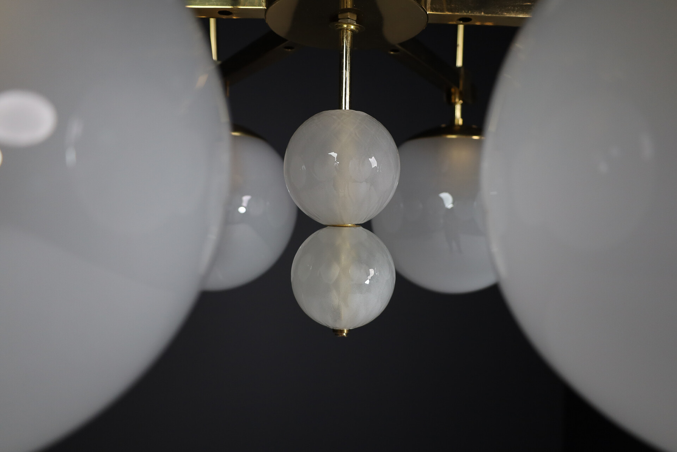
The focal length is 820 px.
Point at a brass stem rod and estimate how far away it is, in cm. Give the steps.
Location: (460, 77)
Edge pixels: (457, 125), (460, 24)
Size in pixels = sqrt((460 - 457)**2 + (125 - 24)**2) = 101 px
True size ~ 15.7 cm
Distance = focal length * true size / size in pixels = 820 * 15.7 / 101 = 127.5 cm
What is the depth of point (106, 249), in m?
0.652
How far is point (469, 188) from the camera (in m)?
1.166
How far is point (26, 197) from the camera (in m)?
0.639
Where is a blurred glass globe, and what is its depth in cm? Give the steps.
Location: (439, 214)
Edge pixels: (437, 129), (440, 291)
Size in pixels = sqrt((440 - 437)**2 + (291 - 129)**2) = 162 px
True size ~ 23.4 cm
Distance = focal length * true size / size in pixels = 820 * 23.4 / 162 = 118.4 cm
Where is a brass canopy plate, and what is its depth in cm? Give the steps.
Location: (451, 131)
Edge pixels: (407, 140), (481, 131)
Size in pixels = sqrt((481 - 407)**2 + (140 - 131)**2) = 75 px
True size ~ 10.8 cm
Distance = focal length * true size / size in pixels = 820 * 10.8 / 75 = 118.1 cm
